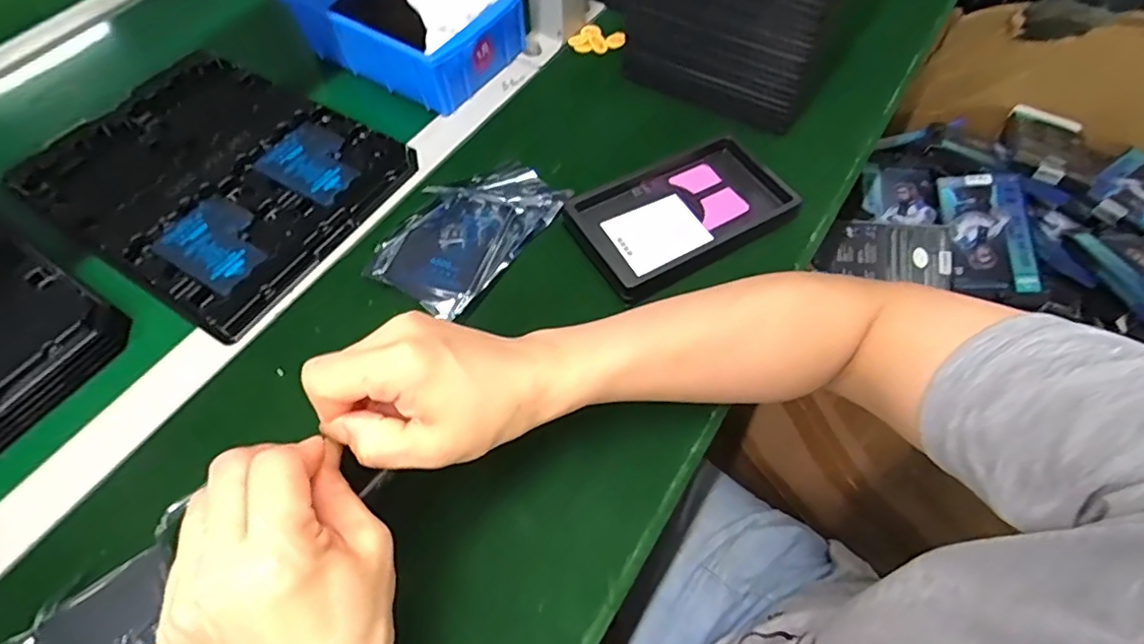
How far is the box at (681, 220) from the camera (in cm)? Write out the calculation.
Endpoints: (596, 265), (771, 171)
Physical span ≈ 15.4 cm
Span in pixels = √((771 - 596)² + (265 - 171)²) = 199 px
Focal length ≈ 580 px
Distance = focal length · physical span / span in pixels = 580 · 15.4 / 199 = 44.9 cm
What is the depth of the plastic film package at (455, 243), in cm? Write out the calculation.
Endpoints: (525, 166), (403, 293)
Physical span ≈ 13.6 cm
Span in pixels = √((525 - 403)² + (293 - 166)²) = 176 px
Distance = focal length · physical span / span in pixels = 580 · 13.6 / 176 = 44.8 cm
